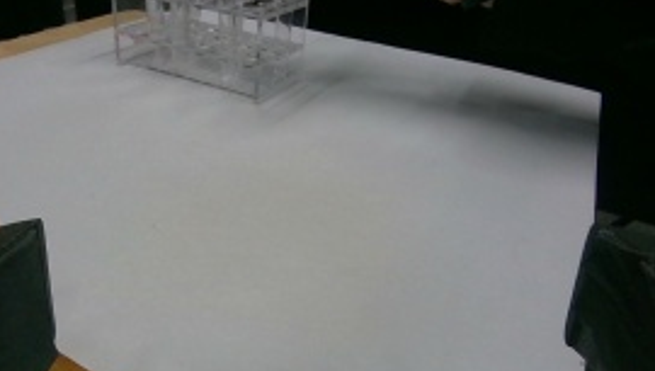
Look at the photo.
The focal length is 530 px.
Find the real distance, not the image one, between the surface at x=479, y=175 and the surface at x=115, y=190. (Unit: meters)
approx. 0.241 meters
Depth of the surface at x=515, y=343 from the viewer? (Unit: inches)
approx. 9.4 inches
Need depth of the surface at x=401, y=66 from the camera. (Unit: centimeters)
approx. 57.5 centimeters
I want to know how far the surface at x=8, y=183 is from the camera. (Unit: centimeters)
approx. 29.0 centimeters
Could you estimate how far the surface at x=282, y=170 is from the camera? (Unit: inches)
approx. 13.6 inches
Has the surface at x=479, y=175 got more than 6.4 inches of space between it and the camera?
yep
